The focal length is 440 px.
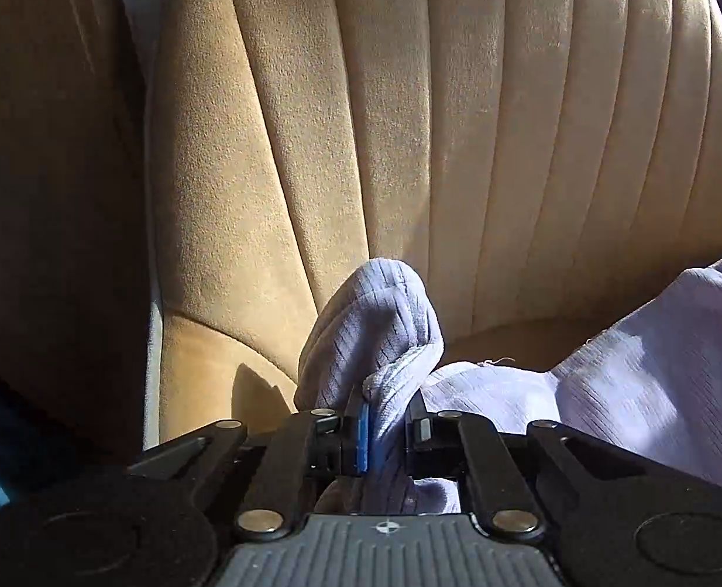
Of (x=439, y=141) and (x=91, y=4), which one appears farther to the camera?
(x=439, y=141)

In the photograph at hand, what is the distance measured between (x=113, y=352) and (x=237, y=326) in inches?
9.52

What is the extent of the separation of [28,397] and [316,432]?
501 millimetres

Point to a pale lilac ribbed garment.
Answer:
[688, 371]

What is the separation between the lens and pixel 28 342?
0.346 metres

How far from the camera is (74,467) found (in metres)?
0.466

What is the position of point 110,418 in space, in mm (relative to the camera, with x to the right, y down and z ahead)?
(-317, 156, 472)

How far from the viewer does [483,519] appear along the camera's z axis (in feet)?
0.200

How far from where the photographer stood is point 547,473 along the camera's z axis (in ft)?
0.243

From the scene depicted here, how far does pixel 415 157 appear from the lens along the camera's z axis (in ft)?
0.946

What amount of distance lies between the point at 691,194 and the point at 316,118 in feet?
1.141

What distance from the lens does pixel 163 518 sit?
0.190ft

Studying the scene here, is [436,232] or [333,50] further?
[436,232]

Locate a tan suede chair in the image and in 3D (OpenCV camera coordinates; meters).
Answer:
[384, 107], at (0.014, -0.116, 0.258)

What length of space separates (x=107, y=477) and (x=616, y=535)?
86 millimetres

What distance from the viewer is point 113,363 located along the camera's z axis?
39.8 centimetres

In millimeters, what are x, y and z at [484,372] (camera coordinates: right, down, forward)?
(72, 47, 248)

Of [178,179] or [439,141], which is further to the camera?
[439,141]

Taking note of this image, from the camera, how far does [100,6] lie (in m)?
0.180
